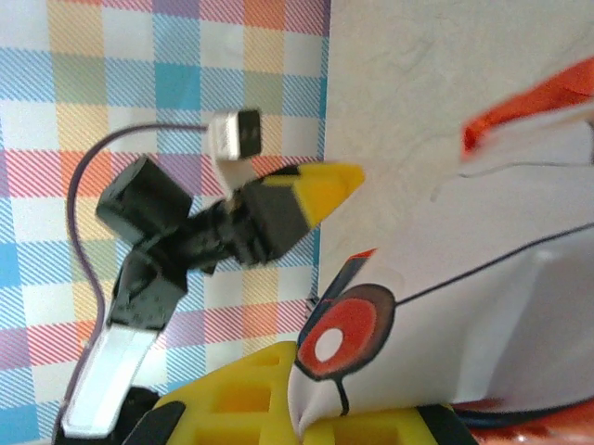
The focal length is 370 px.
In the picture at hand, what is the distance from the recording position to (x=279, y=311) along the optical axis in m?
0.89

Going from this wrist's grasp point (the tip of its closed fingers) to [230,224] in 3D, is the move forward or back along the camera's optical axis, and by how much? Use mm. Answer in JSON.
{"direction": "forward", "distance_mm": 203}

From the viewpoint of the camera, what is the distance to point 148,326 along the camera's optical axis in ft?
1.22

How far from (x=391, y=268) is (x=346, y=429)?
0.03m

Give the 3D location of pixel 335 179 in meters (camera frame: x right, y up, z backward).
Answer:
(0.032, 0.033, -0.269)

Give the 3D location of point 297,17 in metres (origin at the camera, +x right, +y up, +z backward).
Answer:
(0.010, 0.441, -0.772)

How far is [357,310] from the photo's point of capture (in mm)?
66

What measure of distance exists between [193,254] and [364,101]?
405mm

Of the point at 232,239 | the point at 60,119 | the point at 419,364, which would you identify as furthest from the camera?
the point at 60,119

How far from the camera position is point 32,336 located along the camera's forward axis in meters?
0.73

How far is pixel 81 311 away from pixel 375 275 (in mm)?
839

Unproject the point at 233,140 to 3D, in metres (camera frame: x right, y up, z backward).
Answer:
(-0.049, 0.069, -0.301)

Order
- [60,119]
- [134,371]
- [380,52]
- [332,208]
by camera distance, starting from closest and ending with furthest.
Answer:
[332,208] < [134,371] < [380,52] < [60,119]

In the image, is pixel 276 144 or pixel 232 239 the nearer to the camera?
pixel 232 239

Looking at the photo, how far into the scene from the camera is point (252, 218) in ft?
0.94

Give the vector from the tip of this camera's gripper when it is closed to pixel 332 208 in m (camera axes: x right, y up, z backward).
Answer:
(0.028, 0.047, -0.177)

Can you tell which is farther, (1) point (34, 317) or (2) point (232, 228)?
(1) point (34, 317)

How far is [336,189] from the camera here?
0.27 m

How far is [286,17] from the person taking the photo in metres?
0.77

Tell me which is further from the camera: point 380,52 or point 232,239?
point 380,52

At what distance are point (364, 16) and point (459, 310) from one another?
2.127 ft

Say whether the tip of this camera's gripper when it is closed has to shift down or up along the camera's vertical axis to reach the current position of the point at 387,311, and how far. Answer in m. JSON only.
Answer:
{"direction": "up", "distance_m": 0.020}

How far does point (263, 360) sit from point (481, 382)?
0.04 meters

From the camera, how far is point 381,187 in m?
0.56

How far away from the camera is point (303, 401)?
61mm

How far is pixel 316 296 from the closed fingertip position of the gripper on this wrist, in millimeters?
823

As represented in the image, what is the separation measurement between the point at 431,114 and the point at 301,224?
281mm
